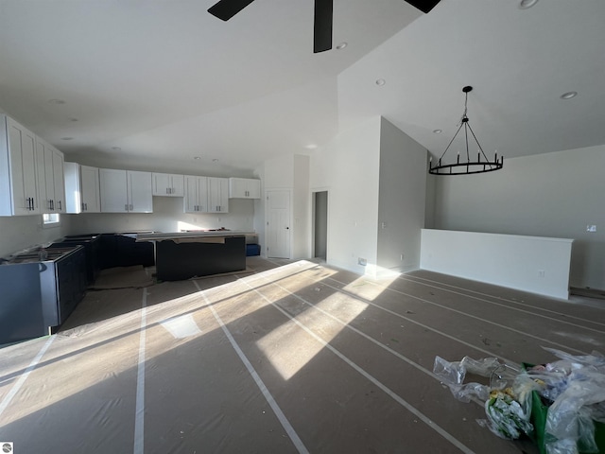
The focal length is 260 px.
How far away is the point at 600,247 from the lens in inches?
183

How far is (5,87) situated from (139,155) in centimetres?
405

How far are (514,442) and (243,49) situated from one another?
151 inches

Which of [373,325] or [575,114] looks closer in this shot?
[373,325]

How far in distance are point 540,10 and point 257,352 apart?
177 inches

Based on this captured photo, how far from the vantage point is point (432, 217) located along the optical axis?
700cm

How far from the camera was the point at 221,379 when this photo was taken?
2.18 meters

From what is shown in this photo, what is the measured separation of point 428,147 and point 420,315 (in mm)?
4061

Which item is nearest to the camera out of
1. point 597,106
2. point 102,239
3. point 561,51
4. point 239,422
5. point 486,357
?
point 239,422

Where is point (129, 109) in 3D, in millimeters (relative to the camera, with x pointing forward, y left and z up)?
(3551, 2352, 1604)

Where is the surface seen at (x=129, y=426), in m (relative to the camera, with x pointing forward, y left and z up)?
(1.71, 1.13, -1.30)

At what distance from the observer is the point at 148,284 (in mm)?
4812

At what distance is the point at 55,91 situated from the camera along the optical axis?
2715 mm

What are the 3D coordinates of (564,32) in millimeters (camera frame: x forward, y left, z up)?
(2859, -2880, 2133)

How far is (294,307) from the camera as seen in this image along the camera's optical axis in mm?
3715

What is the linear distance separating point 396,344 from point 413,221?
3.82m

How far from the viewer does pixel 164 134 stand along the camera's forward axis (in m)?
5.15

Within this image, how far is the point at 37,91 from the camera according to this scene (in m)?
2.66

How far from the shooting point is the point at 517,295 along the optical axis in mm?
4363

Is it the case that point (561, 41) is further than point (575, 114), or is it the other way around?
point (575, 114)

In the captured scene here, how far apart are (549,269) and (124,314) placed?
21.6 feet

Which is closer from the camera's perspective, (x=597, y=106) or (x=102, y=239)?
(x=597, y=106)

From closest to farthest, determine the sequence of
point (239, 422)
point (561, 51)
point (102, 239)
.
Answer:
point (239, 422)
point (561, 51)
point (102, 239)
